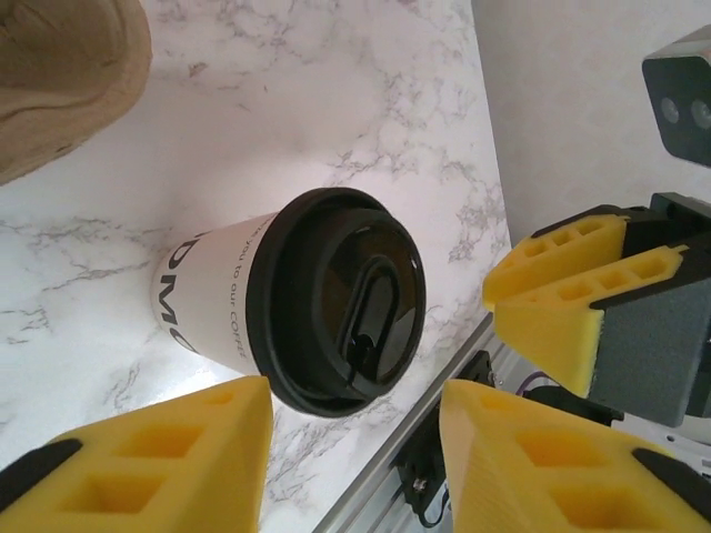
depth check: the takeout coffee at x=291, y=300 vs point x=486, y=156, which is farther Point x=486, y=156.
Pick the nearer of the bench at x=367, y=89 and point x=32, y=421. Point x=32, y=421.
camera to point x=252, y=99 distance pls 0.272 m.
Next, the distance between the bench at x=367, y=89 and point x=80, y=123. 0.274 m.
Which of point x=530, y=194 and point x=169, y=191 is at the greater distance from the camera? Point x=530, y=194.
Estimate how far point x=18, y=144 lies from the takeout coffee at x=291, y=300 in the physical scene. 0.086 m.
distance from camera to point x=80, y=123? 0.127 m.
